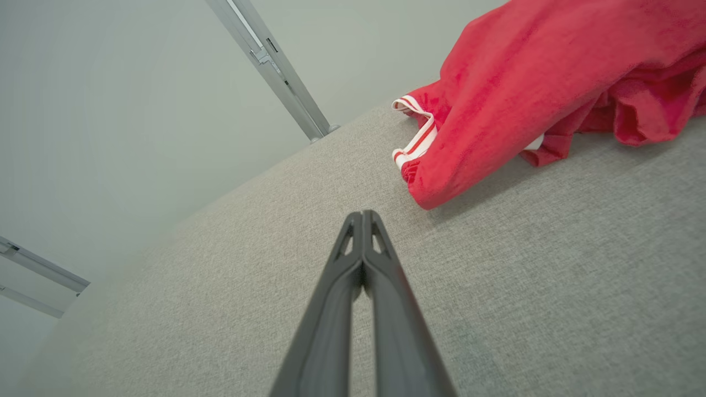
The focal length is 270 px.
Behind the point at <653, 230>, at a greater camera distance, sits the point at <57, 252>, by 25.9in.
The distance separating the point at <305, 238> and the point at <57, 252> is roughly 40.1in.
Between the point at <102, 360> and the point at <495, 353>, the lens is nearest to the point at <495, 353>.
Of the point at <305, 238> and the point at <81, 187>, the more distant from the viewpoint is the point at <81, 187>.
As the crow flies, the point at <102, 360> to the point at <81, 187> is 23.2in.
